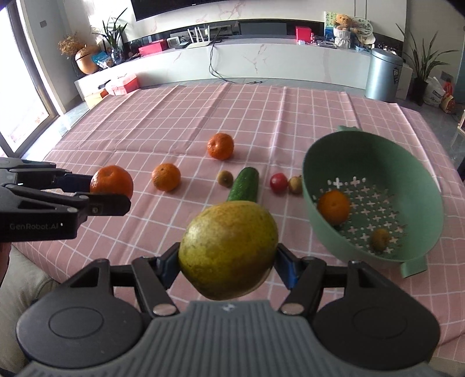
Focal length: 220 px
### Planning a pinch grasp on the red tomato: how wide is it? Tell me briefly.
It measures about 26 millimeters.

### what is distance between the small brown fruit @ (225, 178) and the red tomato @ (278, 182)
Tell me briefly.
I'd say 78 millimeters.

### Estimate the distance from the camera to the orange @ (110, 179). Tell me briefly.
I'd estimate 171 millimeters.

